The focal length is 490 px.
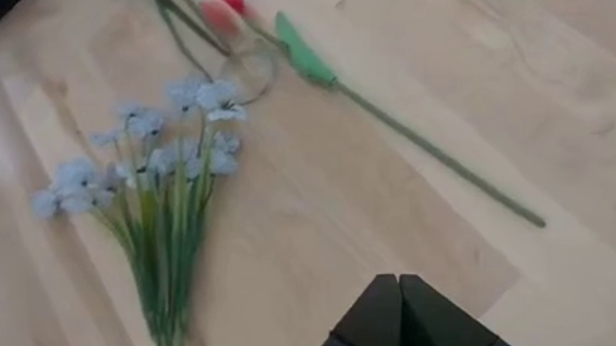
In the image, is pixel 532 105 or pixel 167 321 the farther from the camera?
pixel 167 321

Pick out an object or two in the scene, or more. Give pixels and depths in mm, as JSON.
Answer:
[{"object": "green stem", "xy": [414, 138], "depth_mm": 327}]

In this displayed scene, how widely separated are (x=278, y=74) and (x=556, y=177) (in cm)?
22.2

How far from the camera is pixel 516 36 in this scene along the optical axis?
1.071 feet

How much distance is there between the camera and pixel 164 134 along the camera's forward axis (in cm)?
41.7

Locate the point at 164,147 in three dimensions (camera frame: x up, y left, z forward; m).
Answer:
(0.019, 0.113, 0.402)

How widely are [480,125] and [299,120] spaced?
0.437ft

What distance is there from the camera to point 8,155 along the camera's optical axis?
48.6 cm

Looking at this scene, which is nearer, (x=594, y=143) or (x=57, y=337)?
(x=594, y=143)

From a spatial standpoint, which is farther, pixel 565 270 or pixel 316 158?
pixel 316 158

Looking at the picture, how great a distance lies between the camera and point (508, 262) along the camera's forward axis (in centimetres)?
27.7

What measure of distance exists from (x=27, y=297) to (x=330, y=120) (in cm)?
28.9

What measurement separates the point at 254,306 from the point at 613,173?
24.4 centimetres

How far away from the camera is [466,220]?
11.63 inches

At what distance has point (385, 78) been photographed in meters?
0.355

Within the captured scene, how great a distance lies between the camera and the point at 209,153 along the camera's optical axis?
37.7 centimetres

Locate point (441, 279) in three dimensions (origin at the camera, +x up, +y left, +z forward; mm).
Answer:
(-66, -82, 289)

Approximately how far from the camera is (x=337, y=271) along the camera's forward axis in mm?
317
